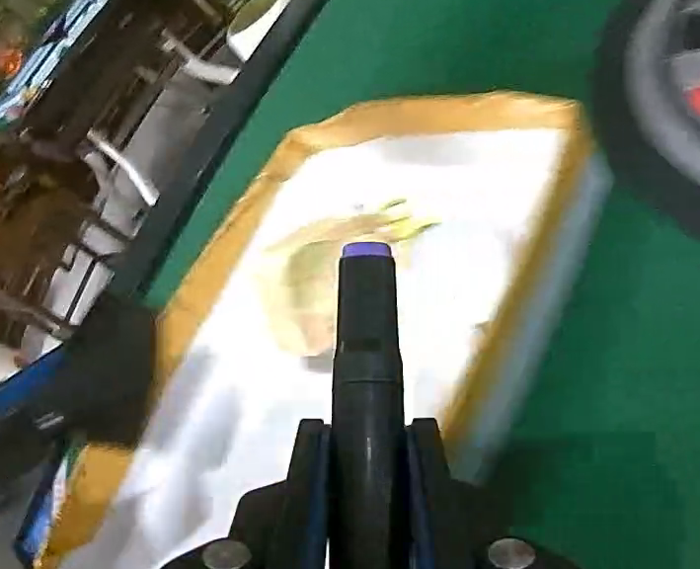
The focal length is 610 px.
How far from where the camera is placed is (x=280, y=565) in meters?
0.078

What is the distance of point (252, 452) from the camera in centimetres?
26.1

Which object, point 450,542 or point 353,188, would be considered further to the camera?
point 353,188

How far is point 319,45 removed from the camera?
0.448m

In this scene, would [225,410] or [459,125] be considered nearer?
[459,125]

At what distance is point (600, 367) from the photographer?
0.193m

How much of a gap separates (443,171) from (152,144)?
8.792ft

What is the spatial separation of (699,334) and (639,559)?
0.247 ft

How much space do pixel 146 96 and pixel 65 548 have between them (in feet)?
7.418

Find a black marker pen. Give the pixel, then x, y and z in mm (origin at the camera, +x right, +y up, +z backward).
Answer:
[366, 362], at (3, -15, -120)

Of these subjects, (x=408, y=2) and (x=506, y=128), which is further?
(x=408, y=2)

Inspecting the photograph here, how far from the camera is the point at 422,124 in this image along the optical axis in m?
0.263

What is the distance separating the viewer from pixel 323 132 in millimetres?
316

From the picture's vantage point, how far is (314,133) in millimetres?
322

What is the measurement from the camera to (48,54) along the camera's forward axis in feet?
5.559

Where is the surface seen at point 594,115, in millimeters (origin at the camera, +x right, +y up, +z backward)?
(109, 76, -249)

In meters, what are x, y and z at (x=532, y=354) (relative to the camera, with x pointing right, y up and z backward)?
(0.059, -0.023, -0.191)

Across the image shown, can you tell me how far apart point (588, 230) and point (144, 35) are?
1.695 meters
